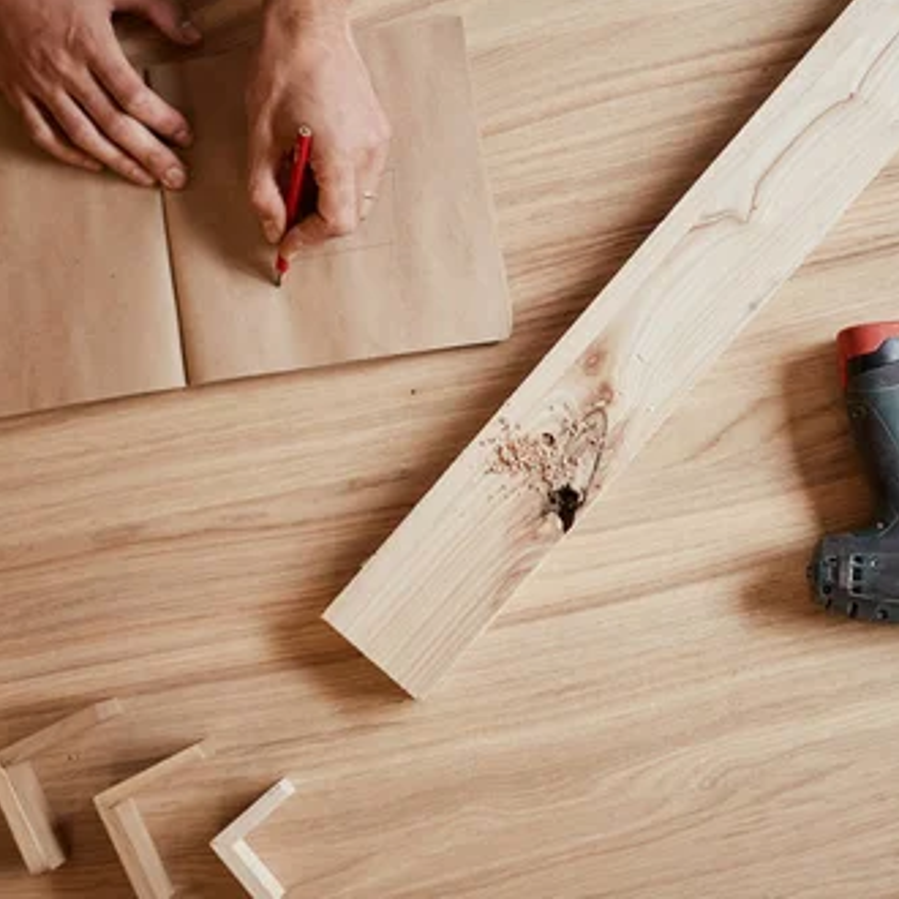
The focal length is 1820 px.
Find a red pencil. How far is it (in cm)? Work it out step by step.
Location: (295, 194)
Opposite edges: (279, 284), (303, 123)
Span in the image = √((303 - 279)² + (284 - 123)²) = 163 px
Physical span ≈ 10.0 cm
Depth = focal length × physical span / span in the image = 1820 × 10.0 / 163 = 111.7 cm
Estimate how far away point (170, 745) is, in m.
1.129
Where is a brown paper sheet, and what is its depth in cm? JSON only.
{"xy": [145, 260], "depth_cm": 114.3}
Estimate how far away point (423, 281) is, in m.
1.139
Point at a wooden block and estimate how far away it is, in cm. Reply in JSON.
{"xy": [685, 295], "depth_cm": 112.5}
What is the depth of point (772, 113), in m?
1.137
